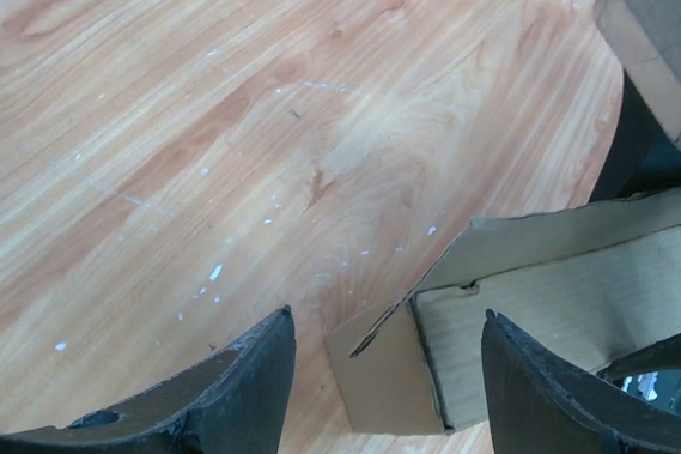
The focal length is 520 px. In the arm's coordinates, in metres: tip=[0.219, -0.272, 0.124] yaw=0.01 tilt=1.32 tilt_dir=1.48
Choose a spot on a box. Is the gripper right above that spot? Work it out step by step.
Box: pixel (605, 273)
Where the gripper would land: (302, 385)
Gap right in the image ≈ 0.104 m
Gap up in the image ≈ 0.038 m
Image right, in the arm's axes = (cos(yaw), sin(yaw)) = (cos(0.01), sin(0.01)) = (1.000, 0.010)
Image up, in the arm's axes = (-sin(yaw), cos(yaw)) = (-0.010, 1.000)
Move = gap right × image right + gap up × image up = 0.104 × (1.000, 0.010) + 0.038 × (-0.010, 1.000) = (0.104, 0.039) m
Target = tip + move = (0.219, -0.272) + (0.104, 0.039) = (0.323, -0.233) m
Distance to move = √(0.104² + 0.039²) = 0.111 m
Lined up (within 0.02 m)? 0.111 ≥ 0.02, so no
